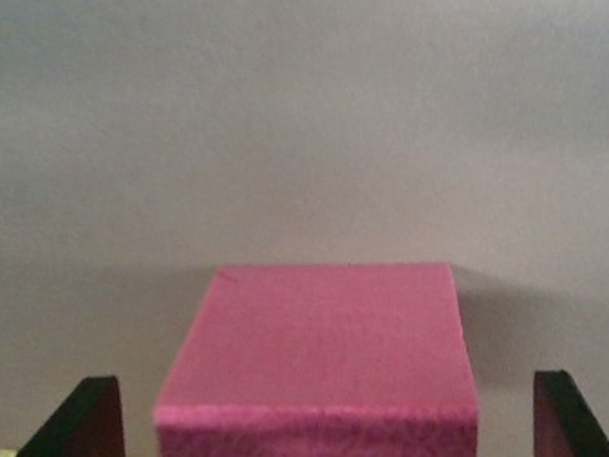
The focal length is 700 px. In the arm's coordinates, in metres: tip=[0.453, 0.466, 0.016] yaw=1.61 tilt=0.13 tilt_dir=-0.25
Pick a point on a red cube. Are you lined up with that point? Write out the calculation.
Red cube: pixel (318, 432)
Spot straight below the gripper: (330, 382)
Error right in the image ≈ 0.003 m
Error up in the image ≈ 0.018 m, after correcting for the viewing angle (in raw pixels, the point is below the landing spot)
Image right, in the arm's axes = (cos(yaw), sin(yaw)) = (cos(1.61), sin(1.61)) = (-0.039, 0.999)
Image up, in the arm's axes = (-sin(yaw), cos(yaw)) = (-0.999, -0.039)
Move = error right × image right + error up × image up = 0.003 × (-0.039, 0.999) + 0.018 × (-0.999, -0.039) = (-0.018, 0.002) m
Goal = tip + move = (0.453, 0.466) + (-0.018, 0.002) = (0.435, 0.468) m
Length of the move = √((-0.018)² + 0.002²) = 0.018 m
Lined up (within 0.02 m)? 0.018 < 0.02, so yes
